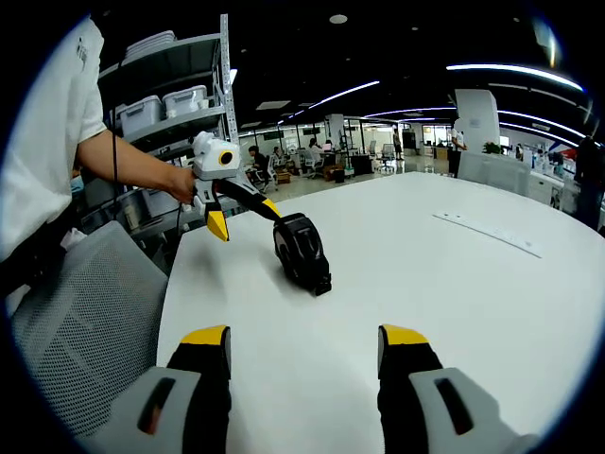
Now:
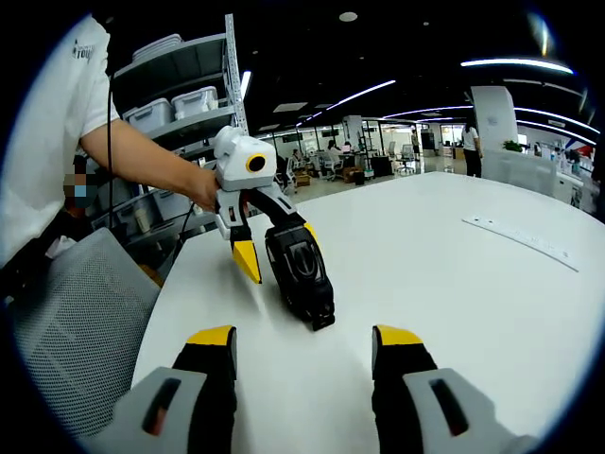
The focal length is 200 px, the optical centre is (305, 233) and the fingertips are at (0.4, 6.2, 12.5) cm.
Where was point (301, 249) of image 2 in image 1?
[307, 232]
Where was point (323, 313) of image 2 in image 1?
[323, 282]
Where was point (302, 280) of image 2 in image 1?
[307, 256]
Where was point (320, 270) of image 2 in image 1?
[320, 250]
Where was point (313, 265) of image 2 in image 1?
[315, 245]
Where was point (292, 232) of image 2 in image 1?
[299, 220]
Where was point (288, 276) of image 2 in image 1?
[296, 254]
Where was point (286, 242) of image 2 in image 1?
[295, 228]
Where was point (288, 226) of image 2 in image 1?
[294, 216]
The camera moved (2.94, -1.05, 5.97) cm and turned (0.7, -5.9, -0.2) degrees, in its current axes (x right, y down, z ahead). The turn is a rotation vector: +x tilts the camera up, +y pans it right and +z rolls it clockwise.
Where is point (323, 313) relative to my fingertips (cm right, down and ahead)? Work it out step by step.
In image 1: (323, 282)
Lens distortion: too large to triangulate
Depth ≈ 17.4 cm
Right of the camera ≈ 1.7 cm
Down from the camera ≈ 7.4 cm
From the fingertips = (right, down, depth) − fingertips = (1.7, 7.4, 17.4) − (0.4, 6.2, 12.5) = (1.3, 1.2, 4.9) cm
Between the fingers? no
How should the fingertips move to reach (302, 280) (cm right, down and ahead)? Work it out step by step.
In image 1: (307, 256)
Lens distortion: small
With the camera's turn undone = (307, 256) rotated by (-0.7, 5.9, 0.2) degrees = (328, 259)
Parallax in x = 328 − 302 = 26 px
Pixels from centre = 328 − 305 = 23 px
Depth = (focal length × move right − pixels from centre × move ahead) / parallax = (200 × 2.94 − 23 × 5.97) / 26 = (588 − 137.31) / 26 = 450.69 / 26 = 17.3 cm
Right of the camera = (x − centre x) × depth / focal length = (302 − 305) × 17.3 / 200 = -0.3 cm
Down from the camera = (y − centre y) × depth / focal length = (280 − 233) × 17.3 / 200 = 4.1 cm
From the fingertips = (right, down, depth) − fingertips = (-0.3, 4.1, 17.3) − (0.4, 6.2, 12.5) = (-0.7, -2.1, 4.8) cm
Between the fingers? no
